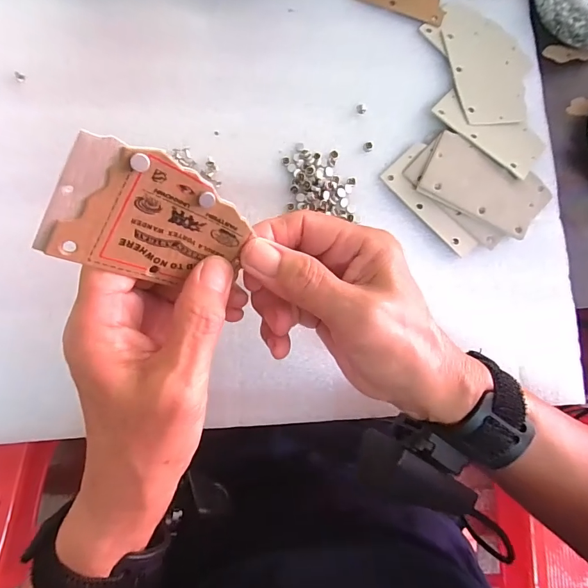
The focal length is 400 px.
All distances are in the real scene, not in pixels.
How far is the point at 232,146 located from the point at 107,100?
9.8 cm

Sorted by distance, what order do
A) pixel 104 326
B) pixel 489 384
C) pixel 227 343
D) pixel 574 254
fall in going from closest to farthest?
pixel 104 326 < pixel 489 384 < pixel 227 343 < pixel 574 254

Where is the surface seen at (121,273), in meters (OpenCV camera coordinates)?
(-0.076, -0.009, 0.173)

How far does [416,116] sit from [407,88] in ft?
0.081

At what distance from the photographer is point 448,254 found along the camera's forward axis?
0.292m

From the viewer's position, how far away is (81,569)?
0.179 metres

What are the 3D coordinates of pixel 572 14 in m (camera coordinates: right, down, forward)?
(0.224, -0.225, 0.320)

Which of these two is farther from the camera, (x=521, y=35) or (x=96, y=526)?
(x=521, y=35)

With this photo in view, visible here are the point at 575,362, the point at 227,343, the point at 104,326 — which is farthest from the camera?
the point at 575,362

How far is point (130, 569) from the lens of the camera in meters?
0.191

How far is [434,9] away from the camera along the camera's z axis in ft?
1.052

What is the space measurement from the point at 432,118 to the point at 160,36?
21.9 centimetres

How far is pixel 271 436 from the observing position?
0.435 metres

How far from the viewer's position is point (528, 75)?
318mm

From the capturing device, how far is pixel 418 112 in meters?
0.305

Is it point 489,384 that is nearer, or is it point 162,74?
point 489,384

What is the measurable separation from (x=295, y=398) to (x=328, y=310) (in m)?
0.114

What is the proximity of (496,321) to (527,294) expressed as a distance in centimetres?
3.1

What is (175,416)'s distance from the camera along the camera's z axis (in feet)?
0.528

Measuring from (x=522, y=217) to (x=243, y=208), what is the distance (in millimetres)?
204

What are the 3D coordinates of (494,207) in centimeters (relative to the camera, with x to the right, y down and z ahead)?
(14.4, -6.2, 28.8)

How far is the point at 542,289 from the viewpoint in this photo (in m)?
0.299
